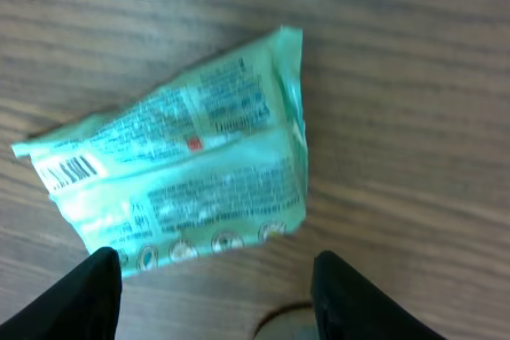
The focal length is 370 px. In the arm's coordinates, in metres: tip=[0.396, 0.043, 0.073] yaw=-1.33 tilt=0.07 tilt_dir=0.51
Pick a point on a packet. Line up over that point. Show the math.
Packet: pixel (173, 175)
Spot straight below the gripper: (223, 172)
Offset right in the image ≈ -0.020 m
Offset up in the image ≈ -0.002 m
Image right, in the arm's axes = (cos(yaw), sin(yaw)) = (cos(-1.33), sin(-1.33)) = (0.238, -0.971)
Image up, in the arm's axes = (-sin(yaw), cos(yaw)) = (0.971, 0.238)
Move = offset right × image right + offset up × image up = -0.020 × (0.238, -0.971) + (-0.002) × (0.971, 0.238) = (-0.007, 0.019) m
New position = tip + move = (0.396, 0.043) + (-0.007, 0.019) = (0.389, 0.062) m
Length of the move = √((-0.007)² + 0.019²) = 0.02025 m
Lined up to begin with (within 0.02 m)? 0.02025 ≥ 0.02, so no
